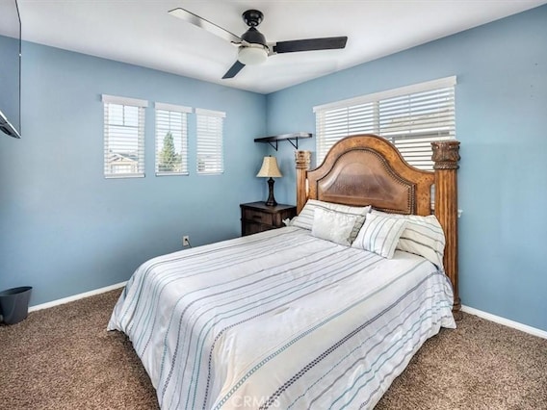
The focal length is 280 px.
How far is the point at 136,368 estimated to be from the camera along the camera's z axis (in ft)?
6.45

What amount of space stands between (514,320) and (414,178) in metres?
1.45

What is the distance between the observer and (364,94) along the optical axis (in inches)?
130

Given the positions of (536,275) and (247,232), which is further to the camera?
(247,232)

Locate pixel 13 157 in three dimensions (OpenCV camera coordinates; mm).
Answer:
(-2428, -447, 2690)

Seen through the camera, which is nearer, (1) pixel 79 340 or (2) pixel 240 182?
(1) pixel 79 340

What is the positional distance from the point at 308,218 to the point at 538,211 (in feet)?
6.71

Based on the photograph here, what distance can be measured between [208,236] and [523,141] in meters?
3.62

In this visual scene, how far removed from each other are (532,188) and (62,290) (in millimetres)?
4449

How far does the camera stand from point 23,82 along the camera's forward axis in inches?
107

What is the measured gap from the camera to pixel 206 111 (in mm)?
3973

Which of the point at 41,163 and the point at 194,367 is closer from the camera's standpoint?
the point at 194,367

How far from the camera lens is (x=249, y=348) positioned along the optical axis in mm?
1217

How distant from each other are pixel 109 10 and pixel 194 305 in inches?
91.9

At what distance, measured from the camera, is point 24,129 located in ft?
8.95

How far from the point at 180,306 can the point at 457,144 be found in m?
2.57

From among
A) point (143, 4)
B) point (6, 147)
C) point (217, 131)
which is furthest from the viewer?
point (217, 131)

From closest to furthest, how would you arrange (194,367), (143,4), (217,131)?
1. (194,367)
2. (143,4)
3. (217,131)

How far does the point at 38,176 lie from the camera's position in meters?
2.82

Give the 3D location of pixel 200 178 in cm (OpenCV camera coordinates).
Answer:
(-102, -37, 400)

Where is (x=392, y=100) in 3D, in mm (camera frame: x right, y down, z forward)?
(1297, -1138, 3086)

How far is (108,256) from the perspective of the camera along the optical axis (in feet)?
10.7

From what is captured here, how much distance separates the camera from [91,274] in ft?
10.4
